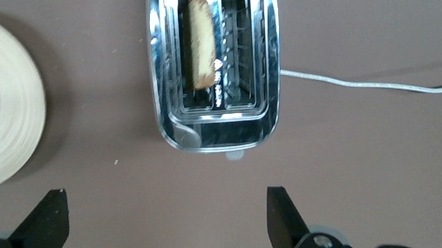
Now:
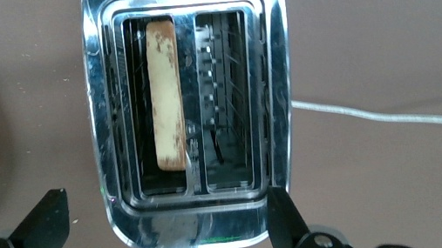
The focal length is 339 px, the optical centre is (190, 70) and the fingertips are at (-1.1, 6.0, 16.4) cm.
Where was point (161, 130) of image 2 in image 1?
[201, 55]
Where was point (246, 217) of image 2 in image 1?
[250, 126]
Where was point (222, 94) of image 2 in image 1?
[232, 55]
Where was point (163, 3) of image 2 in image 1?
out of view
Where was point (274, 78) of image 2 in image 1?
[269, 34]
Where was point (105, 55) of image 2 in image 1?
[163, 17]
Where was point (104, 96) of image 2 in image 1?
[161, 42]
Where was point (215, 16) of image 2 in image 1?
[228, 0]
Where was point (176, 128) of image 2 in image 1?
[211, 54]
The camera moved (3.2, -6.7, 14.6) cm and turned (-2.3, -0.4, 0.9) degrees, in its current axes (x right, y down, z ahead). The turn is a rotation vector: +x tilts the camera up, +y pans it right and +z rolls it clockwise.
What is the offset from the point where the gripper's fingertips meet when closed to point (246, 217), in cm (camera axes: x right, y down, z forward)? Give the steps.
Same point in image 1: (250, 126)
Lens distortion: small
Without the rotation = (250, 126) rotated by (2.3, 0.4, -0.9) degrees = (253, 111)
Parallax in y = 111 - 217 = -106 px
Pixels from centre = 111 - 70 = 41 px
Depth = (focal length * move down - pixels from centre * move ahead) / parallax = (339 * (-6.7) - 41 * 14.6) / (-106) = (-2271.3 - 598.6) / (-106) = -2869.9 / (-106) = 27.1 cm
Right of the camera = (x - centre x) * depth / focal length = (246 - 190) * 27.1 / 339 = 4.5 cm
Down from the camera = (y - centre y) * depth / focal length = (217 - 70) * 27.1 / 339 = 11.8 cm
Offset = (right, down, depth) - fingertips = (4.5, 11.8, 27.1) - (-1.1, 6.0, 16.4) = (5.6, 5.8, 10.7) cm
Would the fingertips close on that exact spot? no
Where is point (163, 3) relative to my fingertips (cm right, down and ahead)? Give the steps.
Same point in image 1: out of view, so can't triangulate
Depth: about 23.7 cm
Right of the camera = (x - centre x) * depth / focal length = (163 - 190) * 23.7 / 339 = -1.9 cm
Down from the camera = (y - centre y) * depth / focal length = (3 - 70) * 23.7 / 339 = -4.7 cm
Offset = (right, down, depth) - fingertips = (-1.9, -4.7, 23.7) - (-1.1, 6.0, 16.4) = (-0.8, -10.7, 7.3) cm
Would the fingertips close on that exact spot? no
